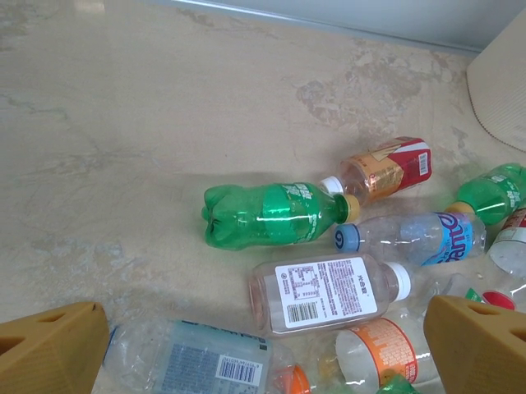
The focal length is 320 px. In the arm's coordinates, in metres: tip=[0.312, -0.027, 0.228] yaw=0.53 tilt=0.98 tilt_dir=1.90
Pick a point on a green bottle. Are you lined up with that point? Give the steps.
Green bottle: pixel (275, 215)
Spot straight below the gripper: (196, 344)
Error right in the image ≈ 0.060 m
Error up in the image ≈ 0.108 m
Image right, in the arm's axes = (cos(yaw), sin(yaw)) = (cos(0.53), sin(0.53)) = (0.863, 0.506)
Image up, in the arm's axes = (-sin(yaw), cos(yaw)) = (-0.506, 0.863)
Move = error right × image right + error up × image up = 0.060 × (0.863, 0.506) + 0.108 × (-0.506, 0.863) = (-0.003, 0.124) m
Target = tip + move = (0.312, -0.027) + (-0.003, 0.124) = (0.309, 0.097) m
Length of the move = √((-0.003)² + 0.124²) = 0.124 m
Lined up (within 0.02 m)? 0.124 ≥ 0.02, so no
